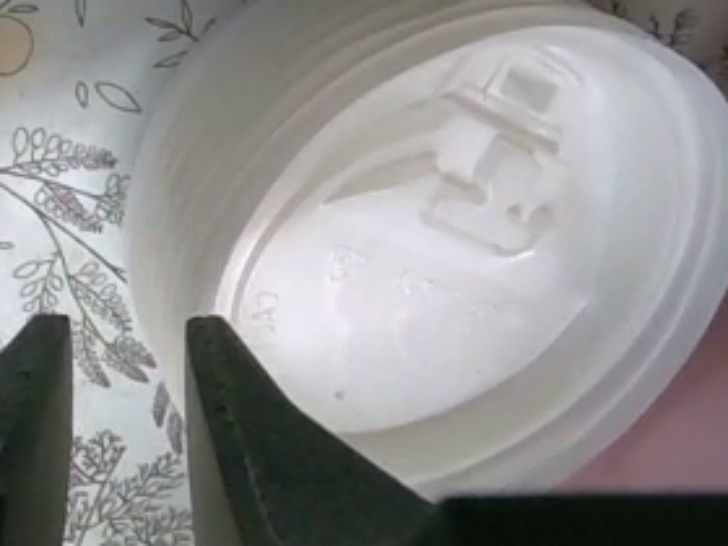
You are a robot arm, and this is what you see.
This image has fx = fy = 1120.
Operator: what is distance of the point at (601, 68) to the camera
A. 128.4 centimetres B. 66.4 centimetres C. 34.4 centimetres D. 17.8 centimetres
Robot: D
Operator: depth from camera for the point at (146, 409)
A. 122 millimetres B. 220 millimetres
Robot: B
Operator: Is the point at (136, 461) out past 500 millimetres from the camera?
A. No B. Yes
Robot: A
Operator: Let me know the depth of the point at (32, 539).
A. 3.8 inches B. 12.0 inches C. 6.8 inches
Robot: A
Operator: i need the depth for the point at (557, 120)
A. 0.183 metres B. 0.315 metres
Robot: A
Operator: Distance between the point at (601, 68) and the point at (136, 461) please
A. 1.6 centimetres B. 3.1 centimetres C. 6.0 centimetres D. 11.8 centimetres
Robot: D
